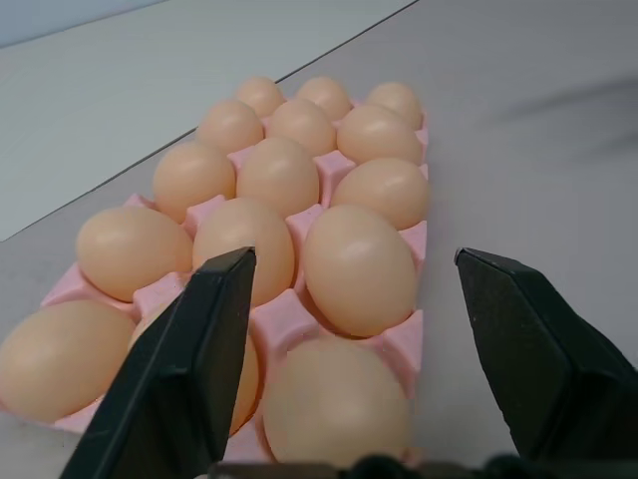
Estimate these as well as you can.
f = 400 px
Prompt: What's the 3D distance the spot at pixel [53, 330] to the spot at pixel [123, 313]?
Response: 2.2 cm

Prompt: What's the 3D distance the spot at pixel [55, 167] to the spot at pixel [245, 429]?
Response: 24.3 cm

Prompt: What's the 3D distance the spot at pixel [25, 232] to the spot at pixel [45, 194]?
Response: 3.5 cm

